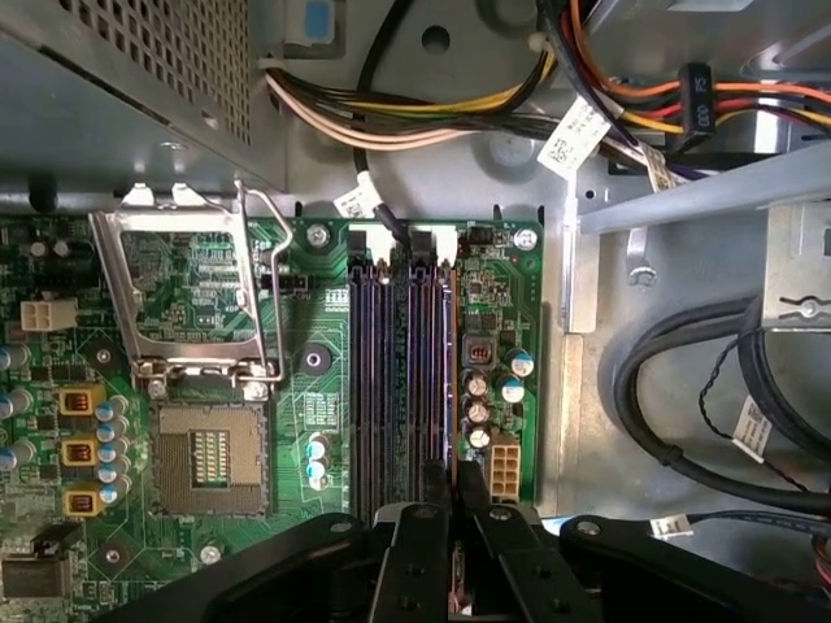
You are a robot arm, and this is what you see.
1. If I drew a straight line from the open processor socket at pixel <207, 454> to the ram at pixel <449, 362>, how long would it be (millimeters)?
~94 mm
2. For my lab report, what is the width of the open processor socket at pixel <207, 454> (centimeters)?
I'd estimate 4.1 cm.
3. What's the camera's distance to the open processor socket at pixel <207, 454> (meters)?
Estimated at 0.185 m.
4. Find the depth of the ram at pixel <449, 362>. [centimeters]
The ram at pixel <449, 362> sits about 17.3 cm away.
